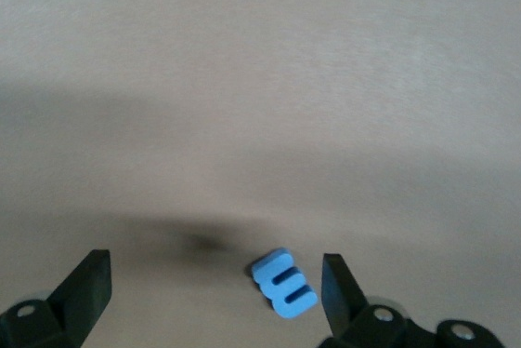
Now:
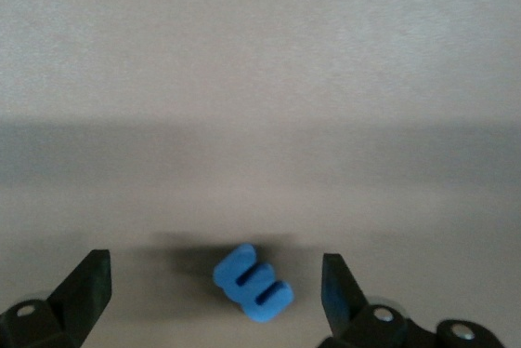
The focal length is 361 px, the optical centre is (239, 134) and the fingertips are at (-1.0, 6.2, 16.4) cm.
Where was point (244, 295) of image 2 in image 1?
[276, 292]
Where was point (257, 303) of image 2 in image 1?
[286, 301]
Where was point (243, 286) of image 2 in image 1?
[278, 285]
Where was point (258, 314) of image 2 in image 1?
[285, 311]
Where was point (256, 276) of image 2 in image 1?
[290, 279]
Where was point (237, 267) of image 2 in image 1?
[275, 269]
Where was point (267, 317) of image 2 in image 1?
[292, 315]
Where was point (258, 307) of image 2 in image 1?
[286, 305]
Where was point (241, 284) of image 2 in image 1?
[276, 283]
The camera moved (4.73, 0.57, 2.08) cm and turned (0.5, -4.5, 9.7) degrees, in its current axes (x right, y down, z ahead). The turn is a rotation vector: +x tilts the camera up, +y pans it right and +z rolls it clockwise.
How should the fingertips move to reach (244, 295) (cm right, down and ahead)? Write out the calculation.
Match in image 1: (276, 292)
Lens distortion: small
Corrected for the turn = (276, 292) rotated by (-0.5, 4.5, -9.7) degrees = (332, 287)
Parallax in x = 332 - 244 = 88 px
Pixels from centre = 332 - 239 = 93 px
Depth = (focal length * move right - pixels from centre * move ahead) / parallax = (361 * 4.73 - 93 * 2.08) / 88 = (1707.53 - 193.44) / 88 = 1514.09 / 88 = 17.2 cm
Right of the camera = (x - centre x) * depth / focal length = (244 - 239) * 17.2 / 361 = 0.2 cm
Down from the camera = (y - centre y) * depth / focal length = (295 - 134) * 17.2 / 361 = 7.7 cm
From the fingertips = (right, down, depth) - fingertips = (0.2, 7.7, 17.2) - (-1.0, 6.2, 16.4) = (1.2, 1.5, 0.8) cm
Between the fingers? maybe
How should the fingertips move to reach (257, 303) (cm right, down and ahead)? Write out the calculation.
Match in image 1: (286, 301)
Lens distortion: small
Corrected for the turn = (286, 301) rotated by (-0.5, 4.5, -9.7) degrees = (344, 295)
Parallax in x = 344 - 257 = 87 px
Pixels from centre = 344 - 239 = 105 px
Depth = (focal length * move right - pixels from centre * move ahead) / parallax = (361 * 4.73 - 105 * 2.08) / 87 = (1707.53 - 218.4) / 87 = 1489.13 / 87 = 17.1 cm
Right of the camera = (x - centre x) * depth / focal length = (257 - 239) * 17.1 / 361 = 0.9 cm
Down from the camera = (y - centre y) * depth / focal length = (303 - 134) * 17.1 / 361 = 8.0 cm
From the fingertips = (right, down, depth) - fingertips = (0.9, 8.0, 17.1) - (-1.0, 6.2, 16.4) = (1.9, 1.8, 0.7) cm
Between the fingers? no
